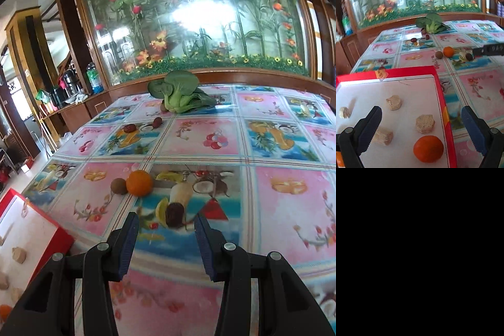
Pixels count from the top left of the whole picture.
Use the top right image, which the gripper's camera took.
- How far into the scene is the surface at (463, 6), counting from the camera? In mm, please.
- Approximately 1128 mm
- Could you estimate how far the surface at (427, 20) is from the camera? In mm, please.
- Approximately 450 mm
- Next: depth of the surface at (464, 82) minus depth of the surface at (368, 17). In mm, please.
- Approximately -891 mm
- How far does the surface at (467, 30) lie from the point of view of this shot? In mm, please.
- Approximately 491 mm
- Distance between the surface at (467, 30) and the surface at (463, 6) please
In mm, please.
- Approximately 1014 mm
